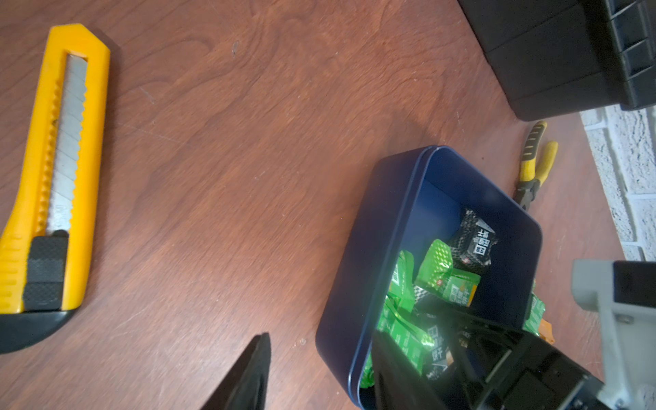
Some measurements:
- Teleop question: on the wrist feed, do I drive up or down to aim at the yellow knife seen at (53, 177)?
- Head up to aim at the yellow knife seen at (53, 177).
- Would a move to the left bring the gripper in line with the yellow knife seen at (53, 177)?
- yes
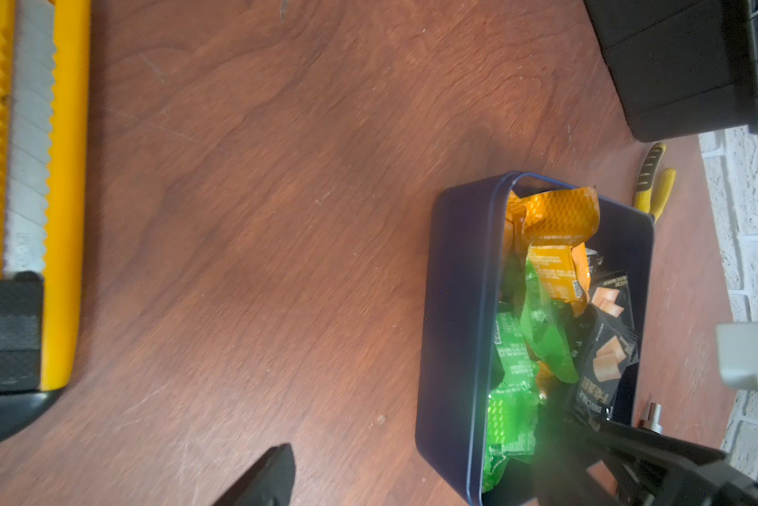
- Teleop question: on the wrist feed, do I drive up or down to aim at the yellow utility knife seen at (56, 189)?
- Head up to aim at the yellow utility knife seen at (56, 189).
- Would a move to the left bring the gripper in line with the yellow utility knife seen at (56, 189)?
- yes
